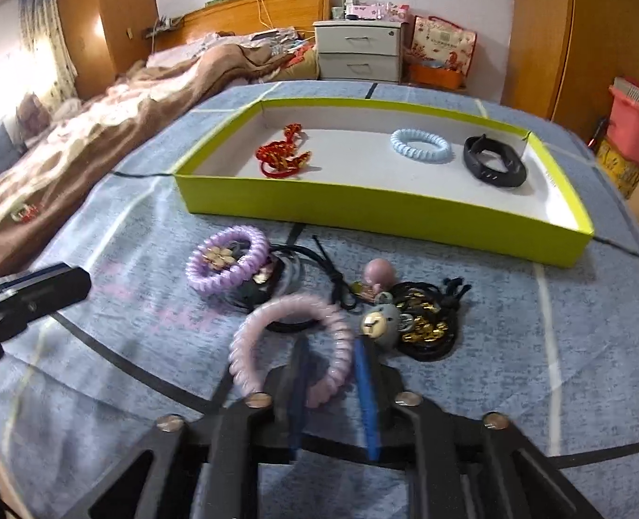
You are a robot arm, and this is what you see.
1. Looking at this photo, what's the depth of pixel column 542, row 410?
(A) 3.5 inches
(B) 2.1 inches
(A) 3.5 inches
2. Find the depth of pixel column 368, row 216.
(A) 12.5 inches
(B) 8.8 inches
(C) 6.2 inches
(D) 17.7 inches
(C) 6.2 inches
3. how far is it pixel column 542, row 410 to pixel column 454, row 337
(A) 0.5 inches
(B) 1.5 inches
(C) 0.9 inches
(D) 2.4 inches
(D) 2.4 inches
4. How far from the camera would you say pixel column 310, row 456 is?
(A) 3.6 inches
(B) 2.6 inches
(A) 3.6 inches
